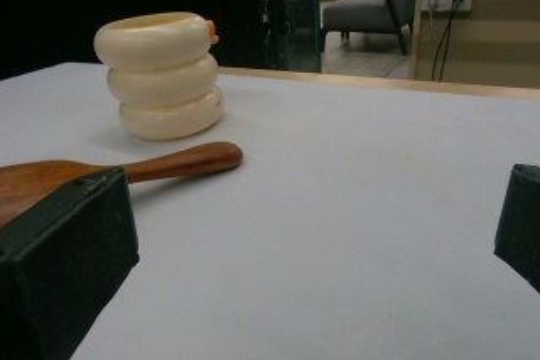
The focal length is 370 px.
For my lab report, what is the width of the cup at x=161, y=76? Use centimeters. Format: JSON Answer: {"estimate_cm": 9.7}
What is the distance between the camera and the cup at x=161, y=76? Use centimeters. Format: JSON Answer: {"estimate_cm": 31.4}
